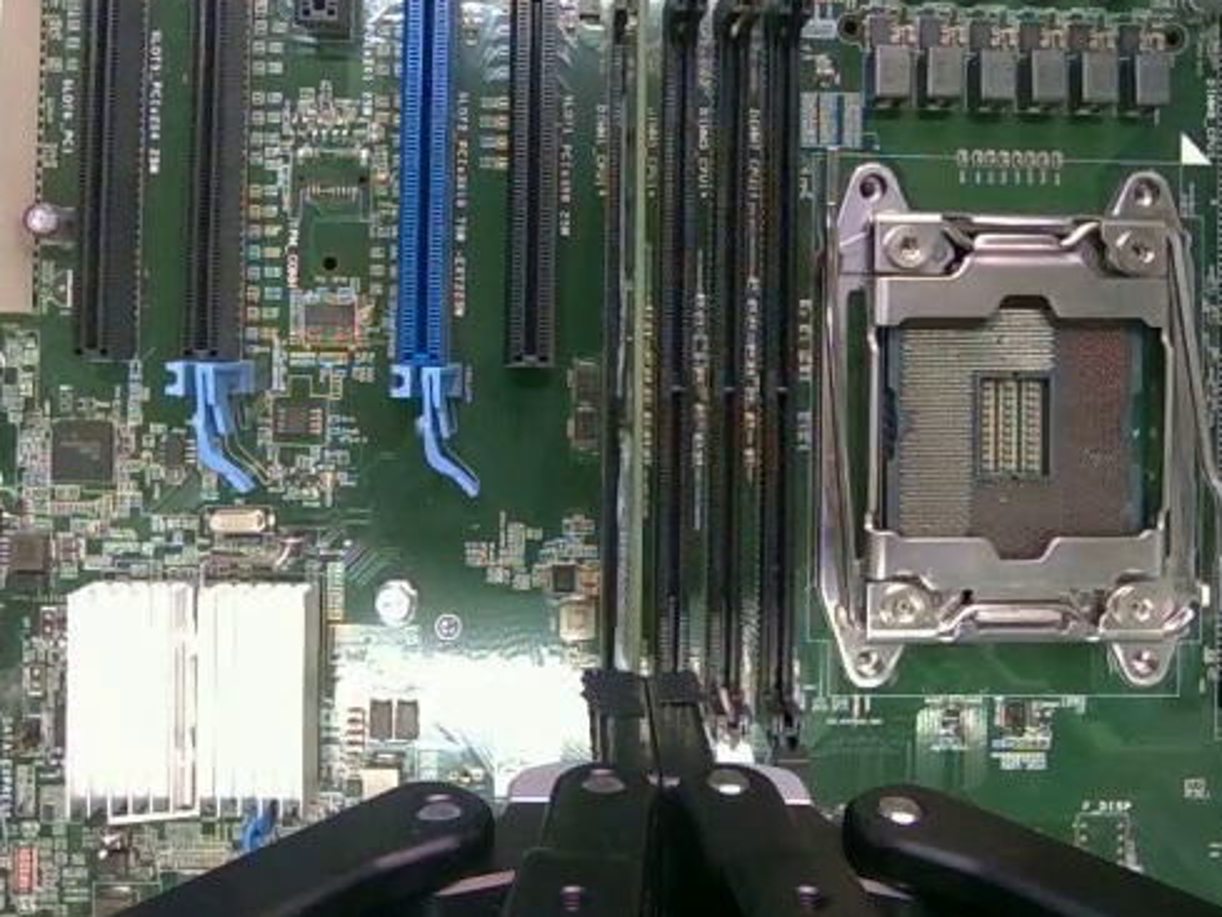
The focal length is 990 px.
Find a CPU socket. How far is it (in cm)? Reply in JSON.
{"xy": [1018, 458], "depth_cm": 19.7}
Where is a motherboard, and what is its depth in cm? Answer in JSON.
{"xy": [468, 221], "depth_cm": 19.8}
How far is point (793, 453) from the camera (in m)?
0.197
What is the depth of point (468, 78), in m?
0.198
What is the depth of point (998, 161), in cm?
20.1
